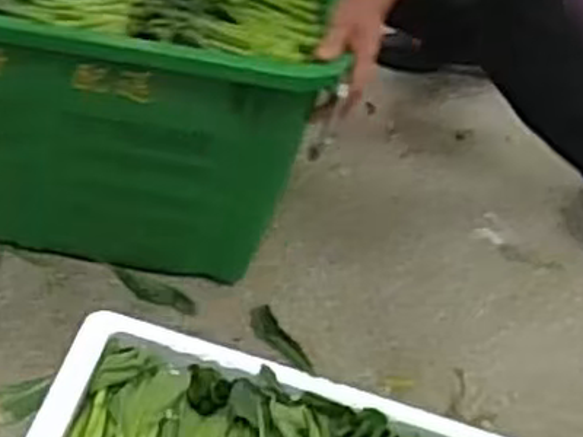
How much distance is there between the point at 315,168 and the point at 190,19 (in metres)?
0.50

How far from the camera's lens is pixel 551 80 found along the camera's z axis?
5.259 ft

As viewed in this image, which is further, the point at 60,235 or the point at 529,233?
the point at 529,233

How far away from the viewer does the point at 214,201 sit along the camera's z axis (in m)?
1.22

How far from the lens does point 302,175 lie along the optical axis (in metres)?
1.51

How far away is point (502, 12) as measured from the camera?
159.4 centimetres

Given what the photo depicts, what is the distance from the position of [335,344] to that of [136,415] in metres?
0.52

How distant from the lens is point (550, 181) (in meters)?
1.73

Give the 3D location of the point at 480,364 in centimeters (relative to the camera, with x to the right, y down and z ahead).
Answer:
(22.8, 18.7, 129.8)

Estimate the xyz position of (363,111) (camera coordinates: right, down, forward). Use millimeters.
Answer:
(116, -189, 1755)

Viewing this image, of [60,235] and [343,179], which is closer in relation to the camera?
[60,235]

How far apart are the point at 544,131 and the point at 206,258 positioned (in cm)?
62.3

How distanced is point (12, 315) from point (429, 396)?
1.727 ft

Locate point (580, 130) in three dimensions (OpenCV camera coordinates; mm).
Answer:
(425, -135, 1613)

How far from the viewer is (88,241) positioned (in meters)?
1.26

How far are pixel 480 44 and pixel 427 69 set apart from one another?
0.22 meters

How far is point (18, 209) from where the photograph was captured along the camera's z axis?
1228 mm

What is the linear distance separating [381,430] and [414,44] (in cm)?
112.5

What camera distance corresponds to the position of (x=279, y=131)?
1148 mm

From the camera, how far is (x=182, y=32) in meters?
1.07
